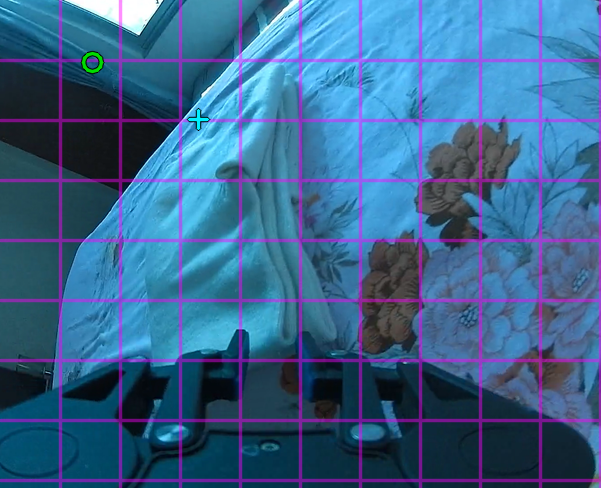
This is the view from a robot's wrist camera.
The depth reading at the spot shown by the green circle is 148 centimetres.
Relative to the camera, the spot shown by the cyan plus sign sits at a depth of 53 centimetres.
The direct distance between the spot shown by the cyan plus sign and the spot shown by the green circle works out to 166 centimetres.
